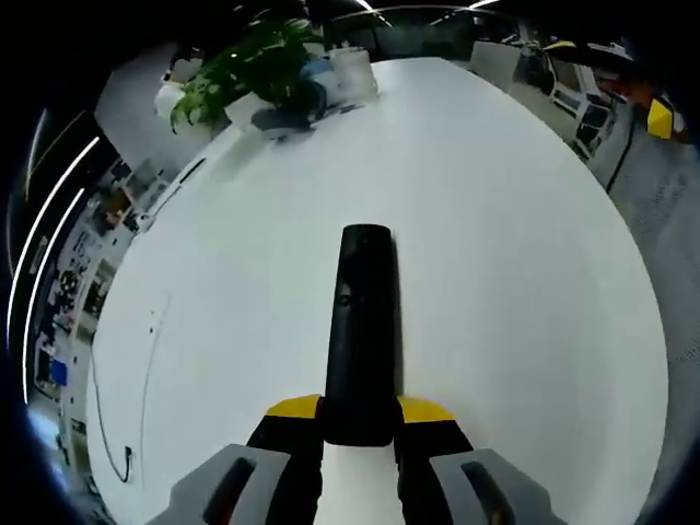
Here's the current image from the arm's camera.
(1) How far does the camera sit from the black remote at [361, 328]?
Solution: Around 14.3 centimetres.
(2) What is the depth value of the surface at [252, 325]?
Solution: Around 18.0 centimetres.
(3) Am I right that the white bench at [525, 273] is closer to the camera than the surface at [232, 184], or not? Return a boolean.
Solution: True
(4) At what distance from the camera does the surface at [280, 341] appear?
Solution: Around 16.6 centimetres.
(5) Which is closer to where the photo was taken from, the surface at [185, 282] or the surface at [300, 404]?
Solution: The surface at [300, 404].
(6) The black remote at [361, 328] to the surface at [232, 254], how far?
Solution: Around 18.5 centimetres.
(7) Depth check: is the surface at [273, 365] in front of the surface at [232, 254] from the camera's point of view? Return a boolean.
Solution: True
